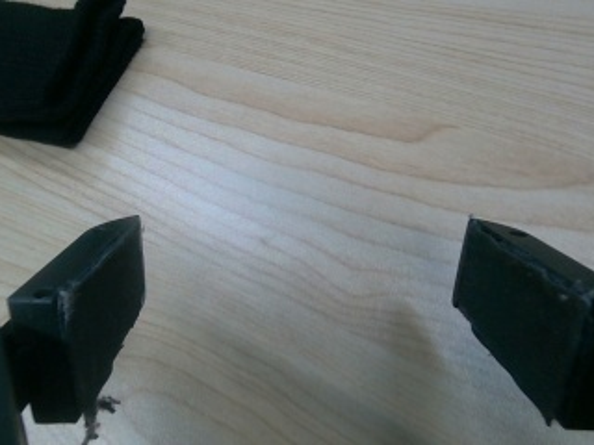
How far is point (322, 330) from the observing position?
0.392ft

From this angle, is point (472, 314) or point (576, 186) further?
point (576, 186)

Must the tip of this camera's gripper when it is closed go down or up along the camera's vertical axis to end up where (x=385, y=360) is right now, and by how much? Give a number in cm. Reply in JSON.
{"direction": "down", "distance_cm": 3.2}

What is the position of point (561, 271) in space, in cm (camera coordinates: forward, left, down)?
(7.3, -4.5, 0.8)

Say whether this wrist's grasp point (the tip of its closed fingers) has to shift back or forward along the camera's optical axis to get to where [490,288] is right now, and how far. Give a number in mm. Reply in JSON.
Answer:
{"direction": "back", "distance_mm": 26}

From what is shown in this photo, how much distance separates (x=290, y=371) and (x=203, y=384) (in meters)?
0.025

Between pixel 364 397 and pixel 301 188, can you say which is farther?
pixel 301 188

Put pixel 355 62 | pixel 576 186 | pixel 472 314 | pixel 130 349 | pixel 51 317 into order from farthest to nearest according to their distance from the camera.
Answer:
pixel 355 62 → pixel 576 186 → pixel 130 349 → pixel 472 314 → pixel 51 317

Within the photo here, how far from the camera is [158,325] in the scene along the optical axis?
121 mm

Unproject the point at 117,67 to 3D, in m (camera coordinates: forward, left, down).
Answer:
(0.171, 0.079, -0.069)

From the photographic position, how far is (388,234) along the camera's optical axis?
0.439 ft

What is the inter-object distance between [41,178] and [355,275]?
124 millimetres

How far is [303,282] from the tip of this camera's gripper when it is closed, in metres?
0.019

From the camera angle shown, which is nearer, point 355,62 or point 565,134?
point 565,134

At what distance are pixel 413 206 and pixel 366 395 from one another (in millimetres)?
62

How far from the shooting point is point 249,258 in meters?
0.131

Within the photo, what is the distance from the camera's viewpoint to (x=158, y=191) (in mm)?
144

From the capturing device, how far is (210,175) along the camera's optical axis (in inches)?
5.79

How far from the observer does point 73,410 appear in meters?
0.065

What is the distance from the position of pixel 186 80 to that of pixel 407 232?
11.2 centimetres

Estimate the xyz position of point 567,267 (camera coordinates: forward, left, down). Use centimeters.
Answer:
(7.5, -4.7, 0.8)

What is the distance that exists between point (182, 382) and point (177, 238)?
0.047 m

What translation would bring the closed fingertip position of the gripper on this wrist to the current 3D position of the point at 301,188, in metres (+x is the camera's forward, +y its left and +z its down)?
(0.030, -0.003, -0.019)

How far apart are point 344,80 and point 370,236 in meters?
0.071

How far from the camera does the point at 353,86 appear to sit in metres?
0.166

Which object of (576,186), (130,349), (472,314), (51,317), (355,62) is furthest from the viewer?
(355,62)

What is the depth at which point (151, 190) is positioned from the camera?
14.4cm
